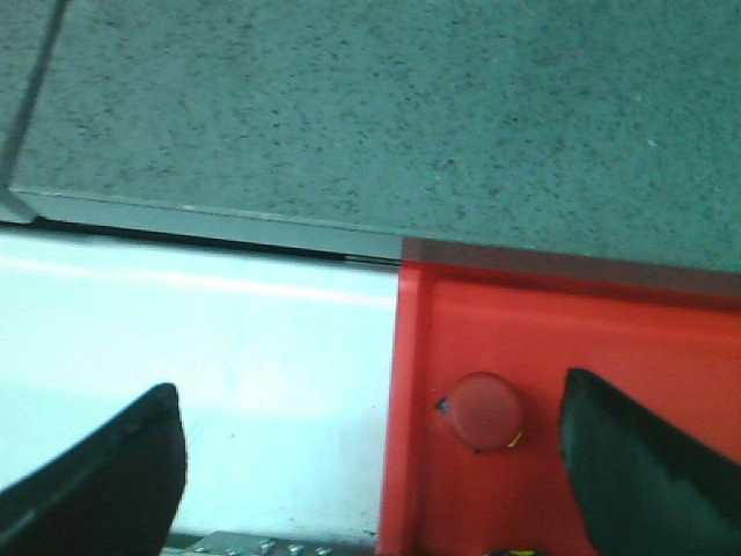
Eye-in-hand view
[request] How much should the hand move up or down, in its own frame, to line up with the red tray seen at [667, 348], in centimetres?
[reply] The TCP, moving up or down in the gripper's frame to center on the red tray seen at [667, 348], needs to go 10.7 centimetres down.
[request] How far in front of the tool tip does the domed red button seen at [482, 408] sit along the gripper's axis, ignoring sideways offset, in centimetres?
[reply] Close to 14.0 centimetres.
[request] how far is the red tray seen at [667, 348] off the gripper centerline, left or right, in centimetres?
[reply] 18.6 centimetres to the right, approximately.
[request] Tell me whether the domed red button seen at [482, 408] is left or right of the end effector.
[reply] From what I can see, right.
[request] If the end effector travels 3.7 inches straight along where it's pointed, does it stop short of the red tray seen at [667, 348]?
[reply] yes
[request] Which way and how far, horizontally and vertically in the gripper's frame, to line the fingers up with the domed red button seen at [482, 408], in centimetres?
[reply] Go 5.3 centimetres to the right and 9.4 centimetres down.
